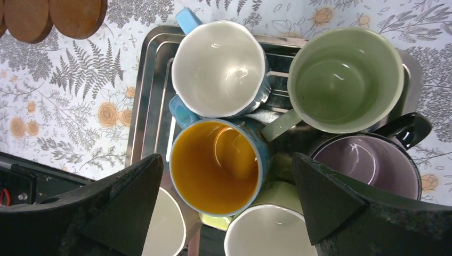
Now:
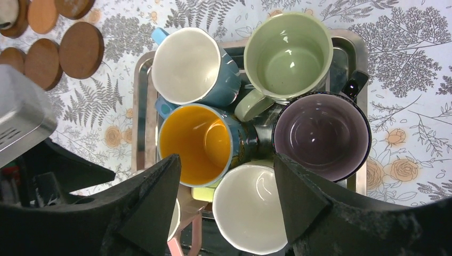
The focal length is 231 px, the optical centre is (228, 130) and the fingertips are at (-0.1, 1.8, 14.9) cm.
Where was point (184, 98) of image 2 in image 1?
[206, 106]
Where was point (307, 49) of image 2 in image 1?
[357, 68]
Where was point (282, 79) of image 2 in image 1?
[316, 94]
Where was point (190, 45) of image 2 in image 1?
[224, 42]
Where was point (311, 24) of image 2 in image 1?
[383, 48]
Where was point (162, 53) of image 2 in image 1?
[189, 44]
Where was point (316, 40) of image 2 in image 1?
[379, 65]
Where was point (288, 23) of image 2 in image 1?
[354, 39]
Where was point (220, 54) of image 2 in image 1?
[265, 64]
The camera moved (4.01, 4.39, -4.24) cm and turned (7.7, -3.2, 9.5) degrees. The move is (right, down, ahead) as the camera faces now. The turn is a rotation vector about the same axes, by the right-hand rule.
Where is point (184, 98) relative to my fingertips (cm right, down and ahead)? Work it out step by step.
Match in image 1: (206, 106)
Lens distortion: small
Without the rotation = (206, 106) rotated by (-7.7, 3.2, -9.5) degrees = (218, 140)
Shift in y = 140 - 98 = 42 px
Pixels from centre = 140 - 130 = 10 px
Depth = (focal length · move down - pixels from centre · move ahead) / shift = (231 · 4.39 - 10 · (-4.24)) / 42 = (1014.09 - (-42.4)) / 42 = 1056.49 / 42 = 25.2 cm
Right of the camera = (x - centre x) · depth / focal length = (184 - 228) · 25.2 / 231 = -4.8 cm
Down from the camera = (y - centre y) · depth / focal length = (98 - 130) · 25.2 / 231 = -3.5 cm
Offset = (right, down, depth) - fingertips = (-4.8, -3.5, 25.2) - (-0.1, 1.8, 14.9) = (-4.7, -5.3, 10.3) cm
Is that point where the fingertips would close? no
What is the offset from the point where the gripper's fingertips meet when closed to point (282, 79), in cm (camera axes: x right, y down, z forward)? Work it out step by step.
Match in image 1: (316, 94)
Lens distortion: small
Without the rotation = (316, 94) rotated by (-7.7, 3.2, -9.5) degrees = (325, 110)
Shift in x = 325 - 282 = 43 px
Pixels from centre = 325 - 228 = 97 px
Depth = (focal length · move right - pixels from centre · move ahead) / shift = (231 · 4.01 - 97 · (-4.24)) / 43 = (926.31 - (-411.28)) / 43 = 1337.59 / 43 = 31.1 cm
Right of the camera = (x - centre x) · depth / focal length = (282 - 228) · 31.1 / 231 = 7.3 cm
Down from the camera = (y - centre y) · depth / focal length = (79 - 130) · 31.1 / 231 = -6.9 cm
Offset = (right, down, depth) - fingertips = (7.3, -6.9, 31.1) - (-0.1, 1.8, 14.9) = (7.4, -8.7, 16.2) cm
Is that point where the fingertips would close? no
